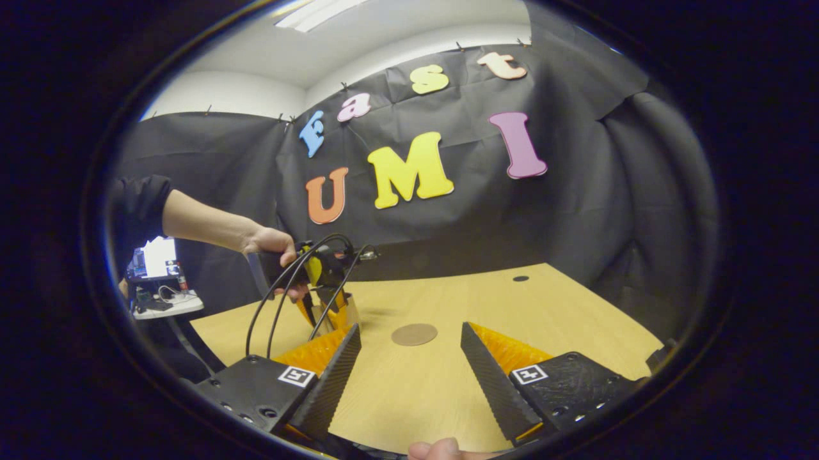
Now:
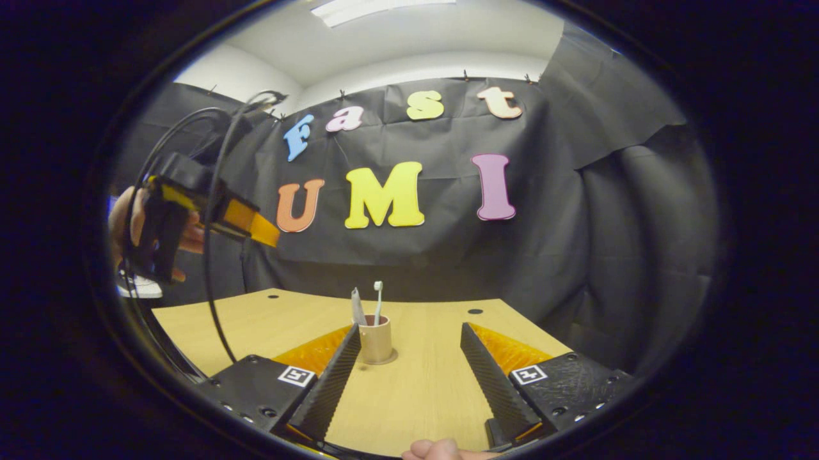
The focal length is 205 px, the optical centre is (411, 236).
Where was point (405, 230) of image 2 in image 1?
[436, 201]
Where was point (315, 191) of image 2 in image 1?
[341, 180]
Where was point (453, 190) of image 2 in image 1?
[478, 152]
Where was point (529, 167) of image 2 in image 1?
[549, 121]
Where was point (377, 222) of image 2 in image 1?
[407, 197]
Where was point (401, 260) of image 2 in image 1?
[438, 232]
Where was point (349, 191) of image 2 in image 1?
[373, 172]
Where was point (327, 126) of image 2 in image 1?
[339, 117]
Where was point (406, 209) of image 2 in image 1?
[433, 179]
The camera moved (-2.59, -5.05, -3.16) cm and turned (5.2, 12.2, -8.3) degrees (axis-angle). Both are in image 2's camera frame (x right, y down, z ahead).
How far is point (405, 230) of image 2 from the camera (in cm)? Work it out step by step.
Same point in image 1: (436, 201)
Lens distortion: small
Without the rotation = (436, 201) rotated by (-5.2, -12.2, 8.3) degrees = (396, 221)
Disparity in x = 396 - 405 = -9 px, too small to triangulate
Depth ≈ 80.8 cm
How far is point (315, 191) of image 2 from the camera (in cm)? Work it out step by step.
Same point in image 1: (341, 180)
Lens distortion: too large to triangulate
Depth ≈ 93.0 cm
